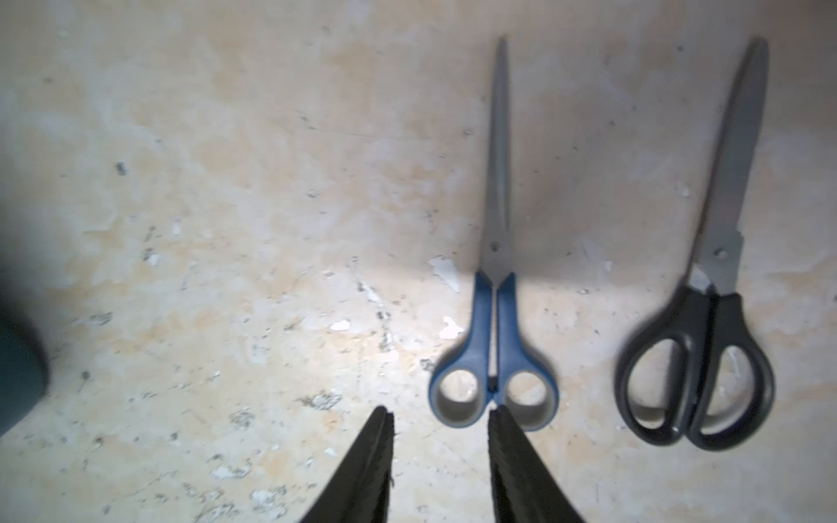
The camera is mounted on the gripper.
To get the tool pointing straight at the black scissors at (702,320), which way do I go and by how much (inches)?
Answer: right 5.0; up 0.1
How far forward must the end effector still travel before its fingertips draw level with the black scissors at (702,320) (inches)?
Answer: 1.9
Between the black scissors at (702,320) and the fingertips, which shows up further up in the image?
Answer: the black scissors at (702,320)
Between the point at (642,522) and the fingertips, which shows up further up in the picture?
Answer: the fingertips
